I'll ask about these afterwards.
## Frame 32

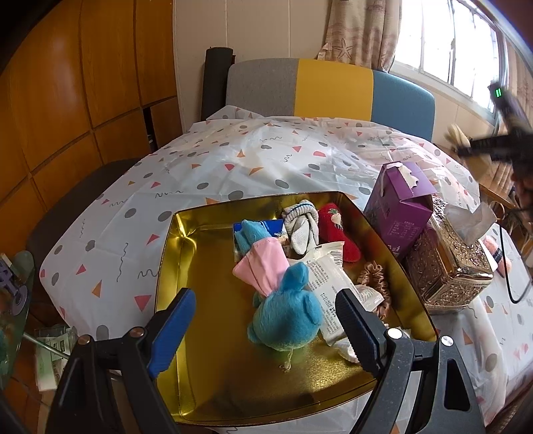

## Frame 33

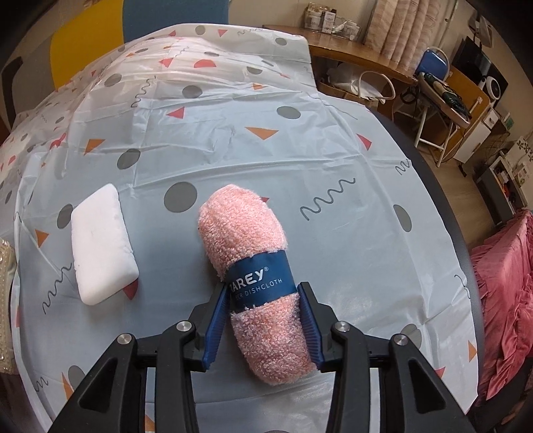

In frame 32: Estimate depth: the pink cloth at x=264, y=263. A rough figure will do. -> ~20 centimeters.
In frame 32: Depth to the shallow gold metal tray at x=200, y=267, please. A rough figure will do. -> ~28 centimeters.
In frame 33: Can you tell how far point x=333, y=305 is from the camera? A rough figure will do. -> ~14 centimeters.
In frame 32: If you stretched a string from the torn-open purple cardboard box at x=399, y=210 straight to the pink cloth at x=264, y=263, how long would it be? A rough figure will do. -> ~18 centimeters.
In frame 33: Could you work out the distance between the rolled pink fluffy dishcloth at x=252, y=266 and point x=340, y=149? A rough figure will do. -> ~17 centimeters.
